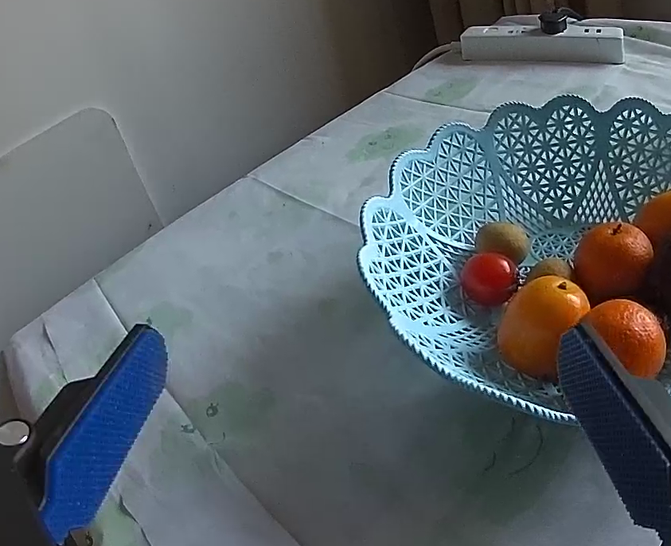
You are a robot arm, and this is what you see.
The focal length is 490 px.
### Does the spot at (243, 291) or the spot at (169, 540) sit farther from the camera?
the spot at (243, 291)

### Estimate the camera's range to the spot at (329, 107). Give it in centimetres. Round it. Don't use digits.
seventy-nine centimetres

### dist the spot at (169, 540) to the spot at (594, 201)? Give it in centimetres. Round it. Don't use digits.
twenty-eight centimetres

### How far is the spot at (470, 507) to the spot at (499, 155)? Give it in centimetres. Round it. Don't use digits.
twenty centimetres

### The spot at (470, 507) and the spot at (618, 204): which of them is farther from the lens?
the spot at (618, 204)

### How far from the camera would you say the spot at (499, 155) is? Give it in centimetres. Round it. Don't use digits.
twenty-seven centimetres

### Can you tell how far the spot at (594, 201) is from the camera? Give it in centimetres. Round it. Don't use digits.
twenty-six centimetres

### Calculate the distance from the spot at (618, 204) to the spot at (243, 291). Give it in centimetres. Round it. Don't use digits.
twenty-three centimetres

